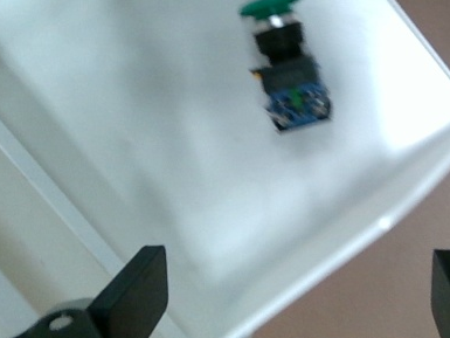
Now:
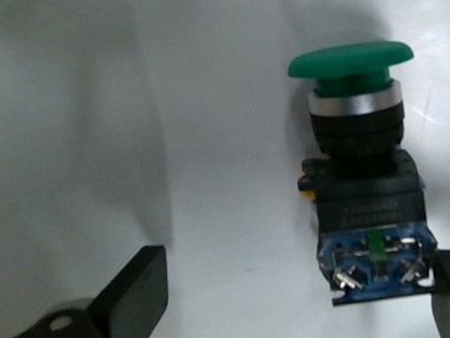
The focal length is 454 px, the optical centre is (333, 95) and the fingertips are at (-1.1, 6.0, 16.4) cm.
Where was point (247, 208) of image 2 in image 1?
[231, 102]
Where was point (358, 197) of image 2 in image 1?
[281, 72]
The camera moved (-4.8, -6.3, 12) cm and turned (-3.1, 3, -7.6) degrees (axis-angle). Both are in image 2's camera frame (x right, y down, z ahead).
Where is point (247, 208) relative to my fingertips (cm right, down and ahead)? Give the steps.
Match in image 1: (231, 102)
Lens distortion: small
Corrected for the turn = (231, 102) rotated by (3.1, -3, 7.6) degrees = (207, 62)
Parallax in y = 62 − 208 = -146 px
Pixels from centre = 62 − 95 = -33 px
Depth = (focal length × move down − pixels from centre × move ahead) ÷ parallax = (454 × (-6.3) − (-33) × 12) ÷ (-146) = (-2860.2 − (-396)) ÷ (-146) = -2464.2 ÷ (-146) = 16.9 cm
Right of the camera = (x − centre x) × depth ÷ focal length = (247 − 333) × 16.9 ÷ 454 = -3.2 cm
Down from the camera = (y − centre y) × depth ÷ focal length = (208 − 95) × 16.9 ÷ 454 = 4.2 cm
From the fingertips = (right, down, depth) − fingertips = (-3.2, 4.2, 16.9) − (-1.1, 6.0, 16.4) = (-2.1, -1.8, 0.5) cm
Is that point where the fingertips would close? maybe
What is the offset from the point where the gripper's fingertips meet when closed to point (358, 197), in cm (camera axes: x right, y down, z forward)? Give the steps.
Match in image 1: (281, 72)
Lens distortion: small
Corrected for the turn = (281, 72) rotated by (3.1, -3, 7.6) degrees = (262, 39)
Parallax in y = 39 − 197 = -158 px
Pixels from centre = 39 − 95 = -56 px
Depth = (focal length × move down − pixels from centre × move ahead) ÷ parallax = (454 × (-6.3) − (-56) × 12) ÷ (-158) = (-2860.2 − (-672)) ÷ (-158) = -2188.2 ÷ (-158) = 13.8 cm
Right of the camera = (x − centre x) × depth ÷ focal length = (358 − 333) × 13.8 ÷ 454 = 0.8 cm
Down from the camera = (y − centre y) × depth ÷ focal length = (197 − 95) × 13.8 ÷ 454 = 3.1 cm
From the fingertips = (right, down, depth) − fingertips = (0.8, 3.1, 13.8) − (-1.1, 6.0, 16.4) = (1.9, -2.9, -2.6) cm
Is that point where the fingertips would close? no
